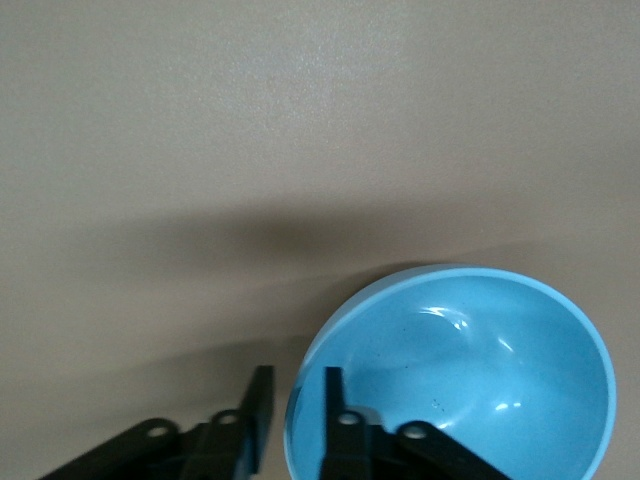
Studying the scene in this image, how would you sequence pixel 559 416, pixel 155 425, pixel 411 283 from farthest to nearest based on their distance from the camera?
pixel 559 416 > pixel 411 283 > pixel 155 425

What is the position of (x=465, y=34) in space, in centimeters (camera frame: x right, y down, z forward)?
(6.0, -8.9, 16.3)

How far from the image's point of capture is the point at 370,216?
0.179 meters

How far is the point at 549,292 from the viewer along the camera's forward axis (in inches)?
5.54

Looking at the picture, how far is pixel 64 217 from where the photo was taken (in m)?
0.169

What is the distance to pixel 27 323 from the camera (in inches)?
7.08

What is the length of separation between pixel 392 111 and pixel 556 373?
0.133 metres

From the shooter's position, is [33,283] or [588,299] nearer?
[33,283]

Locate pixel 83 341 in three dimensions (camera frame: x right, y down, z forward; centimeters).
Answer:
(-11.5, 4.7, 18.4)

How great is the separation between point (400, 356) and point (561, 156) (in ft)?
0.392

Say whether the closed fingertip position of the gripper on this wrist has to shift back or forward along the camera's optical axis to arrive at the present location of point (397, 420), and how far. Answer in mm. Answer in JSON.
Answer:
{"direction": "forward", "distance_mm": 24}

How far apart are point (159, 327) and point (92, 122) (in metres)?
0.096

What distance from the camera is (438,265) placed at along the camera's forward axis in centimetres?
16.4

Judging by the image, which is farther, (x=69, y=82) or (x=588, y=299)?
(x=588, y=299)

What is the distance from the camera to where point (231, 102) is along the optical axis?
163 mm

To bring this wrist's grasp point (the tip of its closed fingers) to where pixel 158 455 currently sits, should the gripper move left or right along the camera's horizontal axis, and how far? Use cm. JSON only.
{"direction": "left", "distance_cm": 3.5}

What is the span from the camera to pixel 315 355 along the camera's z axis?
0.142 meters

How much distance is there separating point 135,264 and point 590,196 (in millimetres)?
217

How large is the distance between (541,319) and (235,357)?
14.0 cm

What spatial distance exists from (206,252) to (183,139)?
51 millimetres

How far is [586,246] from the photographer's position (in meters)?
0.191

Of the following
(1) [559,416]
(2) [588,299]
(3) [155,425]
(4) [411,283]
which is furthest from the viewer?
(2) [588,299]

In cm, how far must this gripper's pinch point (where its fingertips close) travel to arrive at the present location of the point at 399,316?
5.5

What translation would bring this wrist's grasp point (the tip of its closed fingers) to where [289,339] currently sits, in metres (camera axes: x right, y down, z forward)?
(-0.006, -0.015, 0.027)

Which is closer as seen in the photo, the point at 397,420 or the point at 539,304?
the point at 539,304

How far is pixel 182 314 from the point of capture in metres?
0.184

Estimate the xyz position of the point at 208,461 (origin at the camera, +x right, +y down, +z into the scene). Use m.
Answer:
(-0.027, 0.051, 0.091)
